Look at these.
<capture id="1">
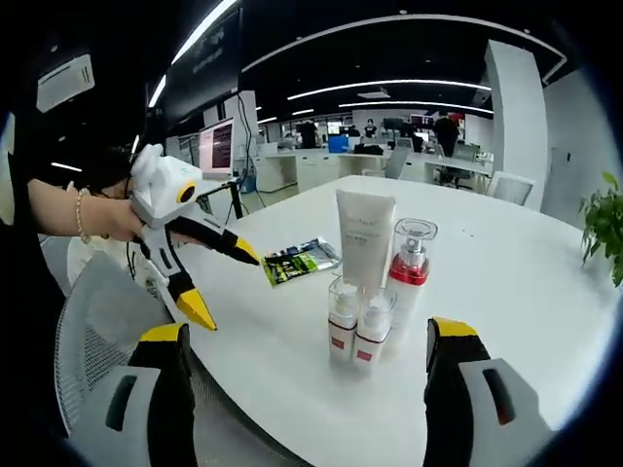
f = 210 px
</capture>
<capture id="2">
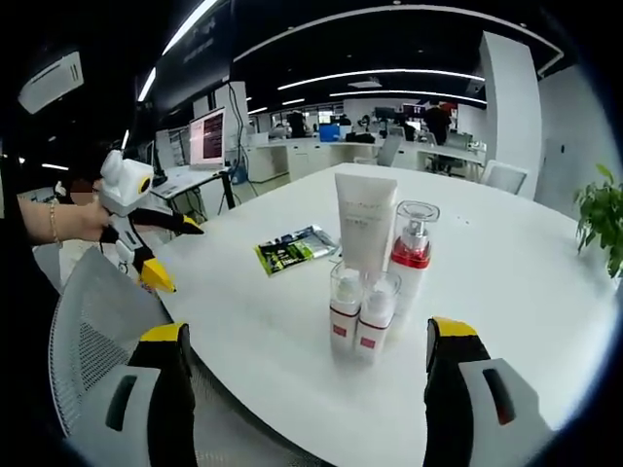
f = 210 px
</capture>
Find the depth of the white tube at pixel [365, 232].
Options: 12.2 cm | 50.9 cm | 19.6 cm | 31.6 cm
19.6 cm

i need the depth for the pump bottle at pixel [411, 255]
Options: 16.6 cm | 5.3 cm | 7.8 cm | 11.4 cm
16.6 cm

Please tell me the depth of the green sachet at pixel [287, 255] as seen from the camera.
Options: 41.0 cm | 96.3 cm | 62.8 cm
41.0 cm

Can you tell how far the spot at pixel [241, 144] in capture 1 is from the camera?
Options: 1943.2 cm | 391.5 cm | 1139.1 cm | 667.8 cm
391.5 cm

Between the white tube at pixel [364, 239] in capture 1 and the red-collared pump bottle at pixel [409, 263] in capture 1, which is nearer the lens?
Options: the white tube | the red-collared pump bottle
the red-collared pump bottle

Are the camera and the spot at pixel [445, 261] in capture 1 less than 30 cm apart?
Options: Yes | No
No

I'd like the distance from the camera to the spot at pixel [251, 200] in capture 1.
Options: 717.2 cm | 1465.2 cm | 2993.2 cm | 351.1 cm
351.1 cm

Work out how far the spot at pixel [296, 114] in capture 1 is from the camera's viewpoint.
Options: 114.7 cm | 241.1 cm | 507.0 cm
507.0 cm

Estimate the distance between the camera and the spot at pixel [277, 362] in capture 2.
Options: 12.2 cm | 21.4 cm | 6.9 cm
21.4 cm

